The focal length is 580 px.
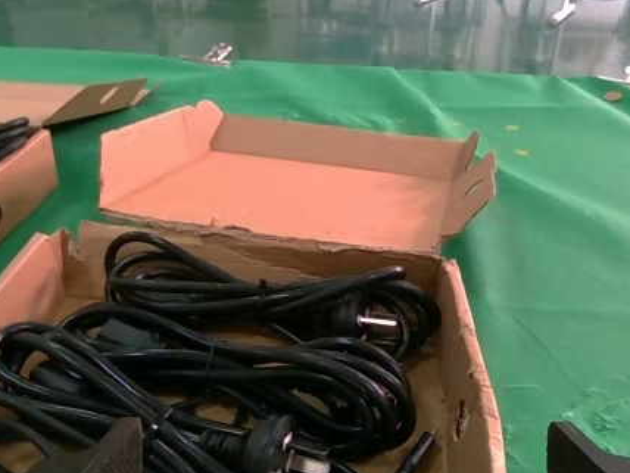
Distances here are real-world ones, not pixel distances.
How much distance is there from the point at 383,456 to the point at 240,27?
3.063 meters

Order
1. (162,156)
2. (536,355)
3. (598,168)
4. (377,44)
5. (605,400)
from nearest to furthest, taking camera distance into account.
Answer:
1. (605,400)
2. (536,355)
3. (162,156)
4. (598,168)
5. (377,44)

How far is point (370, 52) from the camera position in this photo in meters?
2.753

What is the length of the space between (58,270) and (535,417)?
0.288 m

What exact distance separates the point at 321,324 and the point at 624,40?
3.230 m

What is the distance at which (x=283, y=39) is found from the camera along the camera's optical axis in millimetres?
2908

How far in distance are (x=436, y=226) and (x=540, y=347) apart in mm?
118

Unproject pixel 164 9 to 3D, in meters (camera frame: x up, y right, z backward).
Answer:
(1.327, -0.884, -3.307)

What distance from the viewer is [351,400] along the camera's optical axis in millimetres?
276

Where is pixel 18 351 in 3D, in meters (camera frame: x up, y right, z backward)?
(-0.057, -0.149, -0.295)

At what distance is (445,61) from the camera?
2662 mm

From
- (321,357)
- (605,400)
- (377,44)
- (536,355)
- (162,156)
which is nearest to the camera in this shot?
(321,357)

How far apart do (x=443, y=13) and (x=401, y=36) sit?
1.511 feet

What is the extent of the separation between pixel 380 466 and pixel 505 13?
134.34 inches

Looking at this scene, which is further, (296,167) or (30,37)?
(30,37)

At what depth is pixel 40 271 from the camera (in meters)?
0.340

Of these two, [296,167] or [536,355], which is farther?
[296,167]

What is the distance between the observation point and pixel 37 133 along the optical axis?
0.453 metres

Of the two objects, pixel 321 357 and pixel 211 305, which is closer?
pixel 321 357

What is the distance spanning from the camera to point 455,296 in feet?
1.014

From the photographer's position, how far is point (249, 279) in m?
0.362

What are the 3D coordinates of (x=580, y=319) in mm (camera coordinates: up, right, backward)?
(-51, 163, -354)

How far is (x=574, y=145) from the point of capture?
0.540m
